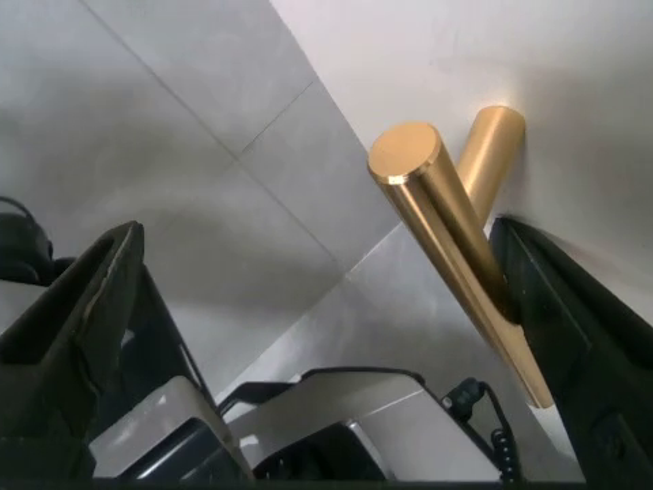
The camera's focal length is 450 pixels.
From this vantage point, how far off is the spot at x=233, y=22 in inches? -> 20.1 inches.
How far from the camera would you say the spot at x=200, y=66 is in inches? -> 20.6 inches.
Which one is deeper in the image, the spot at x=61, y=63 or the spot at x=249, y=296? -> The spot at x=249, y=296.
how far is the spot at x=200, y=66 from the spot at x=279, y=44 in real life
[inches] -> 4.0 inches.
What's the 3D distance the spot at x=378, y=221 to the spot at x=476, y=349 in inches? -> 10.6 inches.
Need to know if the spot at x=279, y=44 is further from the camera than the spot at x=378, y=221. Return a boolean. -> False
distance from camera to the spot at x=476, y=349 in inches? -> 28.8 inches.
